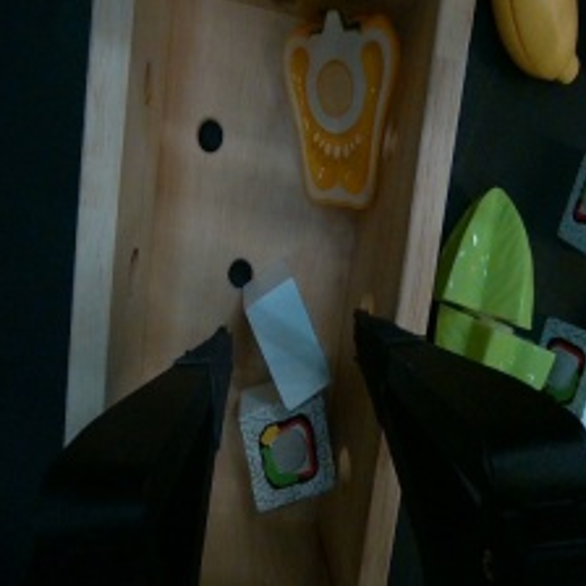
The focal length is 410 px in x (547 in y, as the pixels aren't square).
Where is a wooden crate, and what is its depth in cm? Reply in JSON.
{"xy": [187, 32], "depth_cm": 18.1}
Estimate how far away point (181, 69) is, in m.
0.182
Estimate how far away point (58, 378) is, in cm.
19.6
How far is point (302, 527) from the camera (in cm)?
21.1
